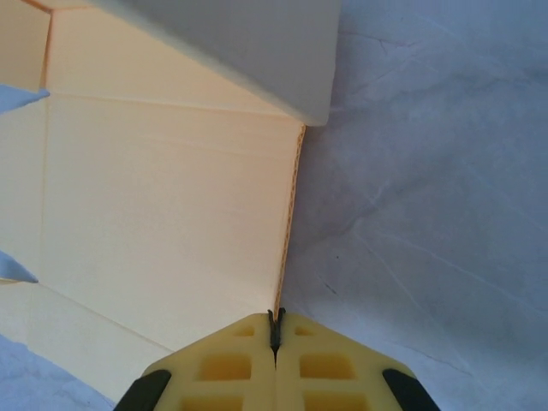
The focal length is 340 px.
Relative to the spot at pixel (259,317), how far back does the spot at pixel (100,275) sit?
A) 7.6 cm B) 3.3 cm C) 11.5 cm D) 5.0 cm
A

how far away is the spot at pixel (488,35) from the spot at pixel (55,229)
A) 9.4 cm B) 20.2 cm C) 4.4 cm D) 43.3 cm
B

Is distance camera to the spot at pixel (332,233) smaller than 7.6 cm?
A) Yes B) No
B

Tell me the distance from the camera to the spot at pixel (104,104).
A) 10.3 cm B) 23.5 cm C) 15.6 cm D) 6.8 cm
C

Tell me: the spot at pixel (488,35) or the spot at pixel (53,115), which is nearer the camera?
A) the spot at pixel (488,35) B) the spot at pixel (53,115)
A

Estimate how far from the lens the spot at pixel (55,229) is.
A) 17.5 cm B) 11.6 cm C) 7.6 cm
A

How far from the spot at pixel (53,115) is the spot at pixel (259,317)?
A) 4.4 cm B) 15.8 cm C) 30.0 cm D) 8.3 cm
B

